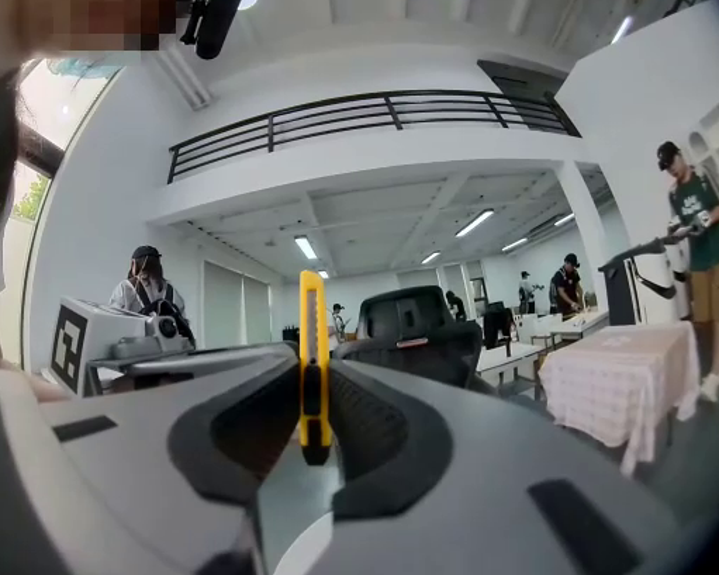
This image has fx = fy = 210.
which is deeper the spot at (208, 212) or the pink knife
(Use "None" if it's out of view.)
None
